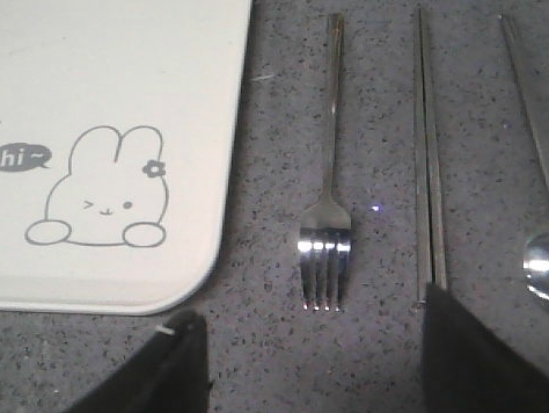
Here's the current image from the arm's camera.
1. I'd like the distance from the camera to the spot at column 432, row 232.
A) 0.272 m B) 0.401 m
A
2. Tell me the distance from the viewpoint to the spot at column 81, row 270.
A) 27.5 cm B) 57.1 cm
A
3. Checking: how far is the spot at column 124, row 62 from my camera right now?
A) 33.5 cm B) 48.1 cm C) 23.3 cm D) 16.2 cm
A
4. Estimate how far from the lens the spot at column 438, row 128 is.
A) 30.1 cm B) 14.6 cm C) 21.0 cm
A
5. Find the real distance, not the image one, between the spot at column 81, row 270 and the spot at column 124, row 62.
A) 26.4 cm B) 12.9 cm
B
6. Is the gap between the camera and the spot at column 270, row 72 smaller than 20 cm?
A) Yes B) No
B
